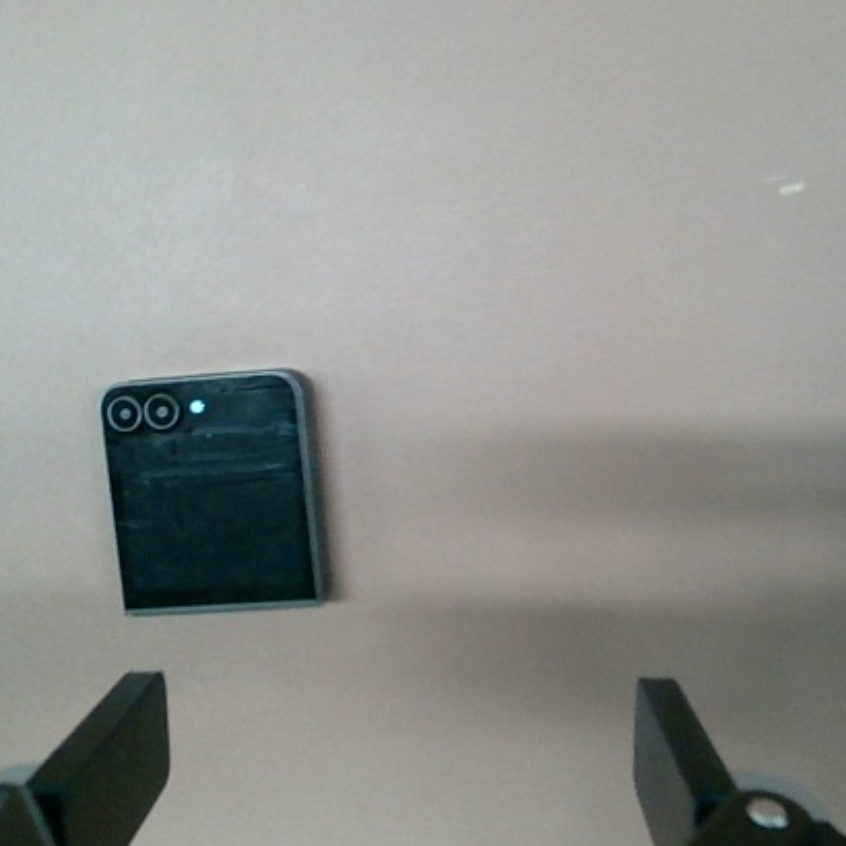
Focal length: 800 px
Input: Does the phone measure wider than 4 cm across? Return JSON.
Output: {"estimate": true}
